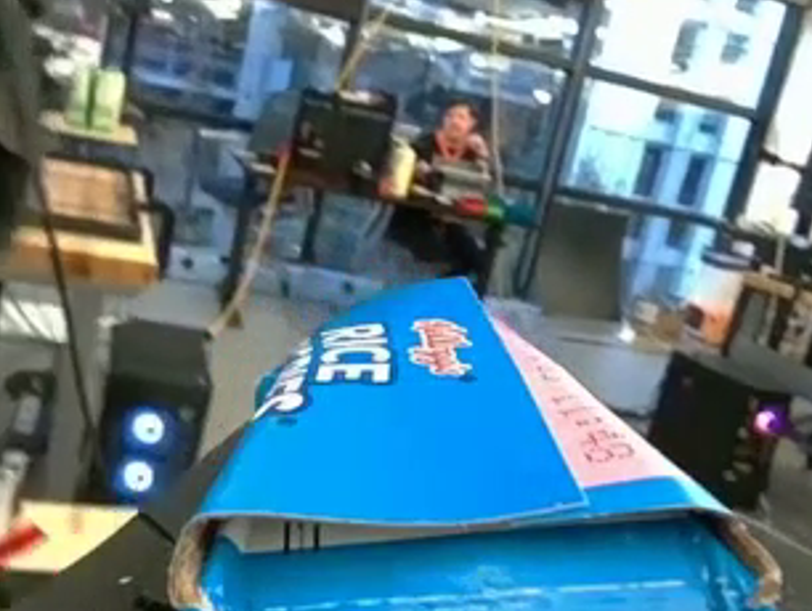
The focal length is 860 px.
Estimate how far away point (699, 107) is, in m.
4.842
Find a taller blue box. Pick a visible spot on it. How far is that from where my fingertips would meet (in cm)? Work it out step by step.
Where the fingertips would meet: pixel (429, 449), depth: about 10.9 cm
Taller blue box: pixel (476, 593), depth: about 6.0 cm
Forward = object depth - fingertip depth = 6.0 - 10.9 = -4.9 cm
Right of the fingertips: about -0.1 cm
Down from the fingertips: about 0.2 cm
Total distance = sqrt(forward^2 + right^2 + down^2) = sqrt((-4.9)^2 + (-0.1)^2 + 0.2^2) = 4.9 cm
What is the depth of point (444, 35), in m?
4.547
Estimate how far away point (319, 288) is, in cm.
461.1
